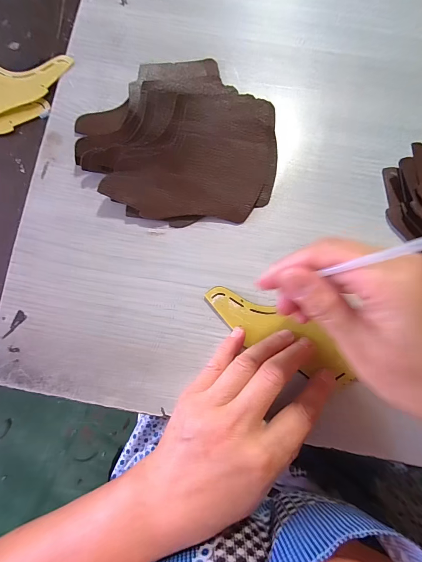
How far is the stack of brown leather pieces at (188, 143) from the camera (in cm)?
26.3
